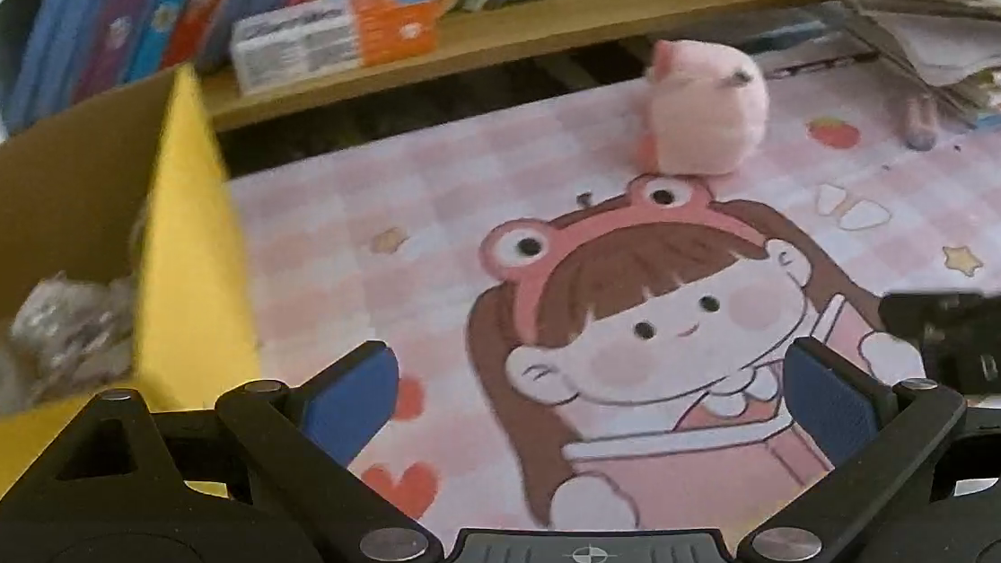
how wide would u say the pink plush toy @ (706, 105) is
3.0 in.
farther from camera: the orange-and-white carton @ (335, 33) or the yellow cardboard box @ (191, 213)?
The orange-and-white carton.
